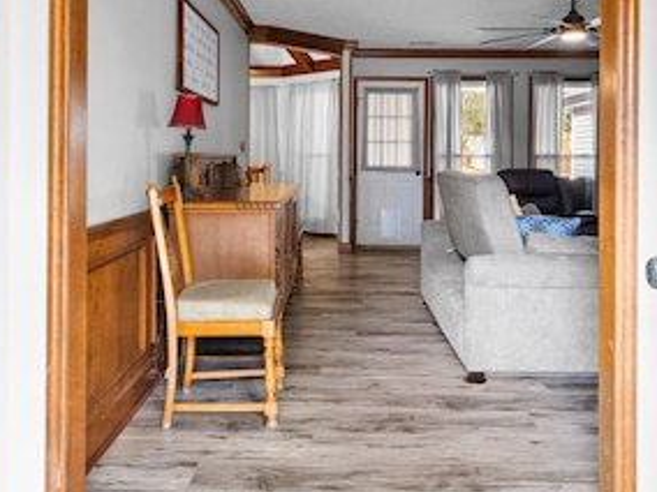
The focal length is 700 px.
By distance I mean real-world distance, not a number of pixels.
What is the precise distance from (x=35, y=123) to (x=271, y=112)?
24.9 feet

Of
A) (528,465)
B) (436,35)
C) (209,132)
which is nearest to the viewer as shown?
(528,465)

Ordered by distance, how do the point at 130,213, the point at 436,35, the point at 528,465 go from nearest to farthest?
1. the point at 528,465
2. the point at 130,213
3. the point at 436,35

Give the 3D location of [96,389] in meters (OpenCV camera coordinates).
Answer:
(-0.87, 0.52, 2.77)

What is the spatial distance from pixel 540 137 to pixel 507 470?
6.22m

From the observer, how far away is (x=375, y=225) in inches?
331

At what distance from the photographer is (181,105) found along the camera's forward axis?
3.69 metres

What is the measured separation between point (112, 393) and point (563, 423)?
6.06ft

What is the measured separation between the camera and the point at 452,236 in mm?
4284

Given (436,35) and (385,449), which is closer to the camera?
(385,449)

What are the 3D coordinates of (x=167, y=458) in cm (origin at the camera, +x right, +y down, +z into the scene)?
(-59, 76, 272)

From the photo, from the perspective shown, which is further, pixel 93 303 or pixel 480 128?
pixel 480 128

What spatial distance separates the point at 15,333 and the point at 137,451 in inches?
37.5

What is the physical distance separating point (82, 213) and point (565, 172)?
7082mm

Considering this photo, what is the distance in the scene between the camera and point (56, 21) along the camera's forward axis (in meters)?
1.89

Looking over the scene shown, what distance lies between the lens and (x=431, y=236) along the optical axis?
4899mm

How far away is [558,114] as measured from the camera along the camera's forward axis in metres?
8.07

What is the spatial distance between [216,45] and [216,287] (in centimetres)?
261

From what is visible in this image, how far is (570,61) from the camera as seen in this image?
8048 mm

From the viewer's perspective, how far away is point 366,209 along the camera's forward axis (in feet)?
27.5

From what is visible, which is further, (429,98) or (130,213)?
(429,98)

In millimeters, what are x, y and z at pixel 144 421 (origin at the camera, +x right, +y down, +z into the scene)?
(-767, 718, 3097)

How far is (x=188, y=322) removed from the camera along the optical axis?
3.03 m
